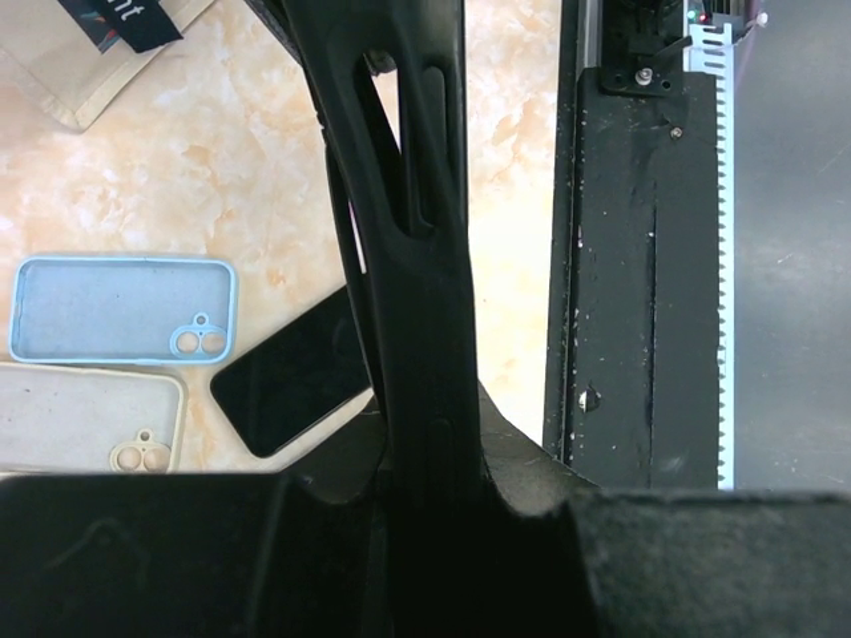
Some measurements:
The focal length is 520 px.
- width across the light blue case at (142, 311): 7.7 centimeters
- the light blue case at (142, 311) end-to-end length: 15.4 centimeters
